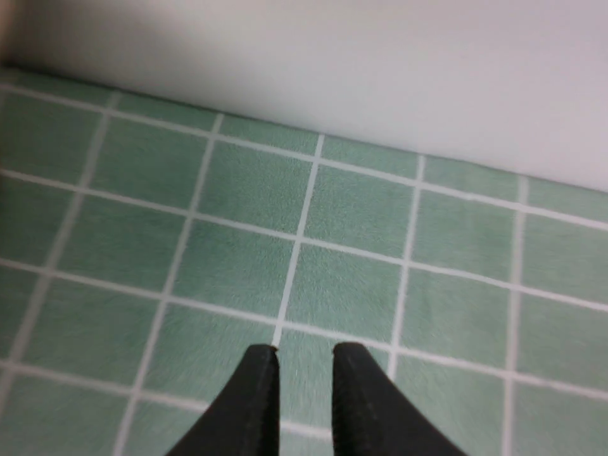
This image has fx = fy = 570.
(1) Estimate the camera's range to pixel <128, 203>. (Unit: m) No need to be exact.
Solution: 0.24
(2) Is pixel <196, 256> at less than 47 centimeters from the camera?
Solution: Yes.
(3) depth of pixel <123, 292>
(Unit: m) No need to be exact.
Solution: 0.23
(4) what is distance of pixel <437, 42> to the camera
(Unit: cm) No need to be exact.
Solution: 21
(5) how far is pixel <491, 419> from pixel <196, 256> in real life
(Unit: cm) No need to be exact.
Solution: 13
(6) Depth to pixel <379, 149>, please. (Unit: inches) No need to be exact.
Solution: 11
